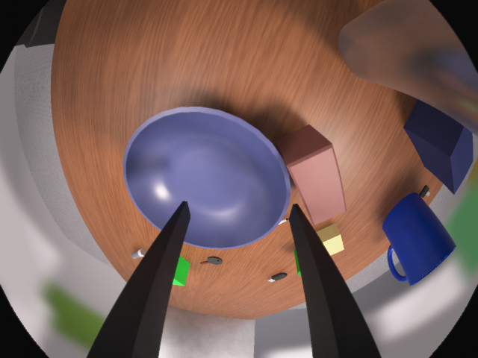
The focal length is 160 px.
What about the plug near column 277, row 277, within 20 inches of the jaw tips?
Yes.
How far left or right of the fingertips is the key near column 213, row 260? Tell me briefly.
About 1.6 inches to the left, I think.
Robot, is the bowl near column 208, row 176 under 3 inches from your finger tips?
Yes.
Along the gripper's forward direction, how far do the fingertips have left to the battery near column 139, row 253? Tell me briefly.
Looks like 1.5 inches.
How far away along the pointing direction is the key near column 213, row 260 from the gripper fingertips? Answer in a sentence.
The key near column 213, row 260 is 1.7 inches ahead.
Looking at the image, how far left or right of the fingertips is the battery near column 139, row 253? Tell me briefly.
Estimate: 7.1 inches to the left.
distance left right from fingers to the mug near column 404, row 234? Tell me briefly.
Just about 8.5 inches to the right.
